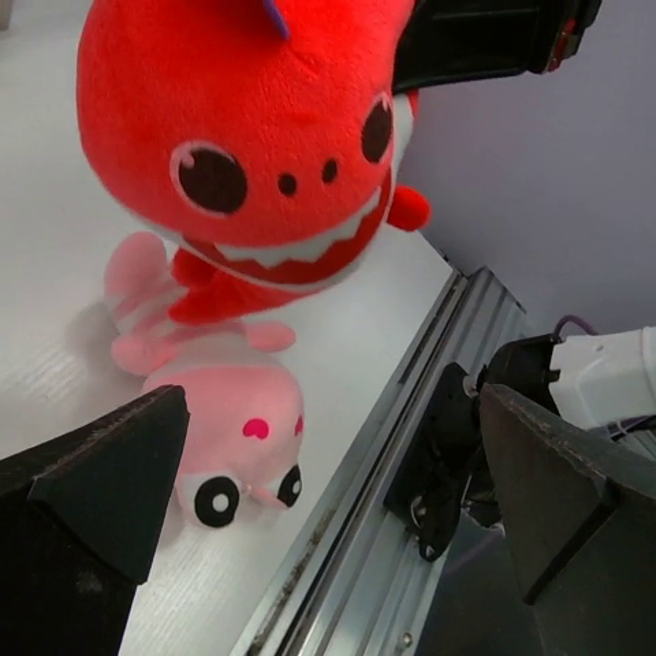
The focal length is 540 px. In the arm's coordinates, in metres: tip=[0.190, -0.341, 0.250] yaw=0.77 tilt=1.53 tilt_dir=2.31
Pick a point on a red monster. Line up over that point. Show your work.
Red monster: pixel (250, 140)
Where the gripper would land: (100, 561)
Gap right in the picture ≈ -0.043 m, ignoring height (the point only appears right of the landing spot because of the viewpoint)
Gap up in the picture ≈ 0.059 m
Picture right, in the arm's axes = (cos(yaw), sin(yaw)) = (cos(0.77), sin(0.77)) = (0.718, 0.696)
Picture up, in the arm's axes = (-sin(yaw), cos(yaw)) = (-0.696, 0.718)
Move = gap right × picture right + gap up × picture up = -0.043 × (0.718, 0.696) + 0.059 × (-0.696, 0.718) = (-0.072, 0.012) m
Goal = tip + move = (0.190, -0.341) + (-0.072, 0.012) = (0.118, -0.329) m
Length of the move = √((-0.072)² + 0.012²) = 0.073 m
Lined up to begin with (within 0.02 m)? 0.073 ≥ 0.02, so no
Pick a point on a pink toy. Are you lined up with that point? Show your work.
Pink toy: pixel (242, 395)
Where the gripper would land: (100, 561)
Gap right in the picture ≈ 0.036 m
Gap up in the picture ≈ 0.081 m
Picture right, in the arm's axes = (cos(yaw), sin(yaw)) = (cos(0.77), sin(0.77)) = (0.718, 0.696)
Picture up, in the arm's axes = (-sin(yaw), cos(yaw)) = (-0.696, 0.718)
Move = gap right × picture right + gap up × picture up = 0.036 × (0.718, 0.696) + 0.081 × (-0.696, 0.718) = (-0.031, 0.083) m
Goal = tip + move = (0.190, -0.341) + (-0.031, 0.083) = (0.159, -0.258) m
Length of the move = √((-0.031)² + 0.083²) = 0.089 m
Lined up (within 0.02 m)? 0.089 ≥ 0.02, so no
